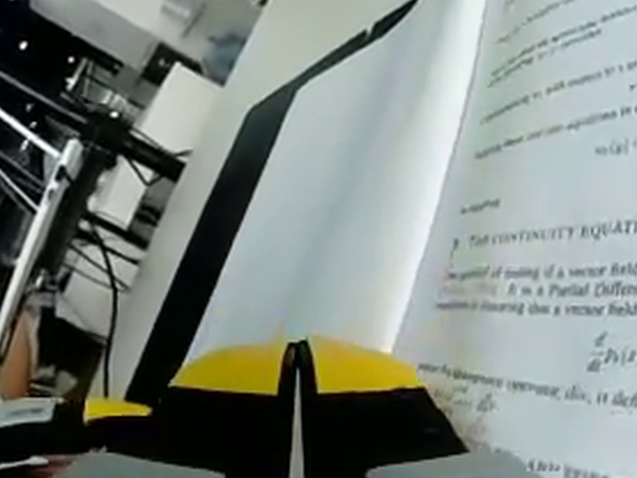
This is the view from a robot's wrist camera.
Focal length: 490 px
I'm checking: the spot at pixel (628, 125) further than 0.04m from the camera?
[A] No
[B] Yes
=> B
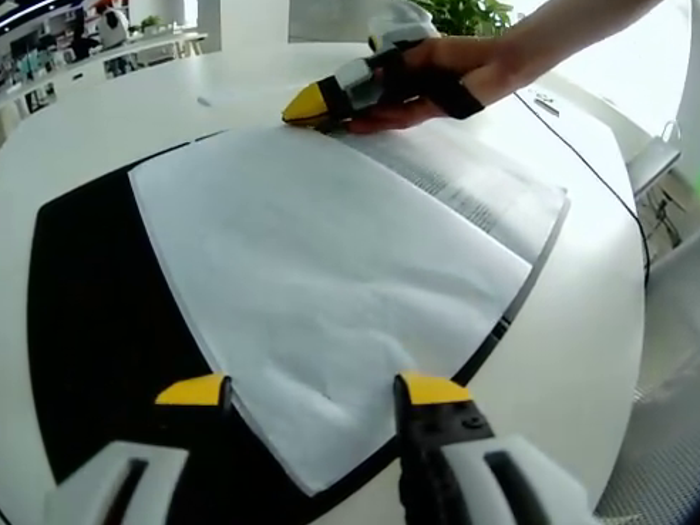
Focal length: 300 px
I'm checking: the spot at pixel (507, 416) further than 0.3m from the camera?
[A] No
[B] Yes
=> A
